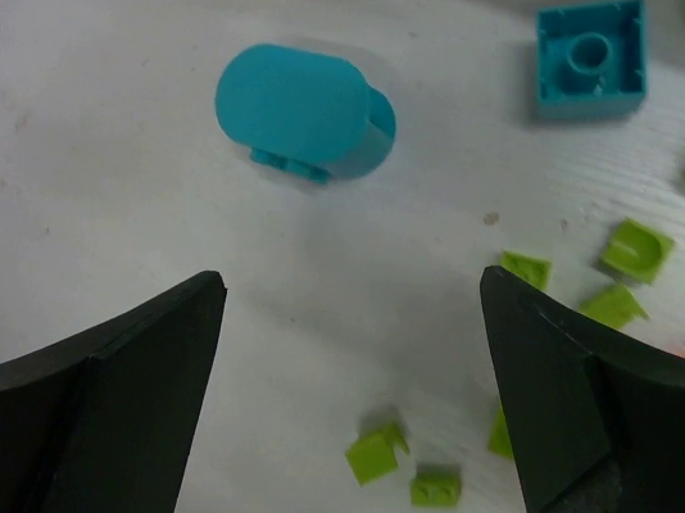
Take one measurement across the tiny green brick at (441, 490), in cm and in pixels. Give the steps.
True size ≈ 1.7 cm
Opposite edges: (410, 489), (460, 491)
Size in the image = sqrt((460 - 410)^2 + (491 - 489)^2) = 50 px
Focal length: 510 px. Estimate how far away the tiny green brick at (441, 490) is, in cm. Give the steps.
Depth = focal length * true size / size in the image = 510 * 1.7 / 50 = 17.3 cm
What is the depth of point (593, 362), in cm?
7.9
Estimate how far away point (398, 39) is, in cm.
20.1
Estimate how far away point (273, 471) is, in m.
0.202
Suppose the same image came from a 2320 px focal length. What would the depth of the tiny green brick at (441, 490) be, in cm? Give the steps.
Depth = focal length * true size / size in the image = 2320 * 1.7 / 50 = 78.9 cm
